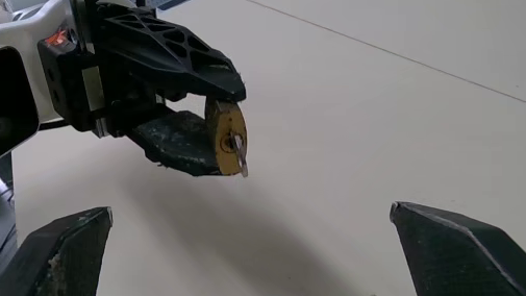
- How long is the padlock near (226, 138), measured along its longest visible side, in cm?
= 2.6
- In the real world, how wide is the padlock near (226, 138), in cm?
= 1.2
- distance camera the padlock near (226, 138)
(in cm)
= 14.1
